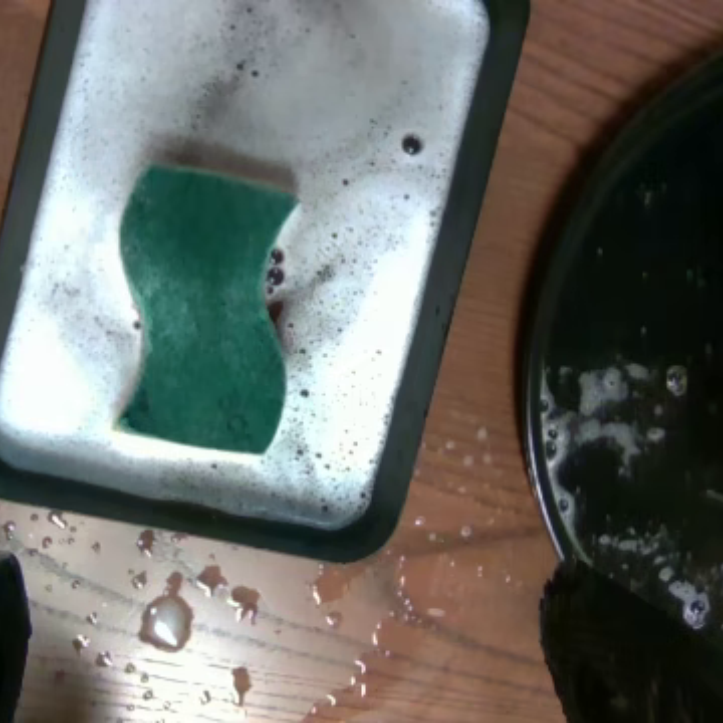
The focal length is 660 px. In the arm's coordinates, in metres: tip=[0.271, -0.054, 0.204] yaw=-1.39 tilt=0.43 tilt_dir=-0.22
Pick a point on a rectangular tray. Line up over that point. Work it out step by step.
Rectangular tray: at (342, 539)
Where the gripper would land: (206, 416)
Error right in the image ≈ 0.062 m
Error up in the image ≈ -0.058 m
Image right, in the arm's axes = (cos(yaw), sin(yaw)) = (cos(-1.39), sin(-1.39)) = (0.180, -0.984)
Image up, in the arm's axes = (-sin(yaw), cos(yaw)) = (0.984, 0.180)
Move = error right × image right + error up × image up = 0.062 × (0.180, -0.984) + (-0.058) × (0.984, 0.180) = (-0.046, -0.071) m
Goal = tip + move = (0.271, -0.054) + (-0.046, -0.071) = (0.225, -0.125) m
Length of the move = √((-0.046)² + (-0.071)²) = 0.085 m
Lined up before the move (within 0.02 m)? 0.085 ≥ 0.02, so no
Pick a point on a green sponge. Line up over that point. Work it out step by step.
Green sponge: at (203, 219)
Where the gripper would land: (206, 416)
Error right in the image ≈ -0.001 m
Error up in the image ≈ 0.082 m
Image right, in the arm's axes = (cos(yaw), sin(yaw)) = (cos(-1.39), sin(-1.39)) = (0.180, -0.984)
Image up, in the arm's axes = (-sin(yaw), cos(yaw)) = (0.984, 0.180)
Move = error right × image right + error up × image up = -0.001 × (0.180, -0.984) + 0.082 × (0.984, 0.180) = (0.081, 0.016) m
Goal = tip + move = (0.271, -0.054) + (0.081, 0.016) = (0.352, -0.038) m
Length of the move = √(0.081² + 0.016²) = 0.083 m
Lined up before the move (within 0.02 m)? 0.083 ≥ 0.02, so no
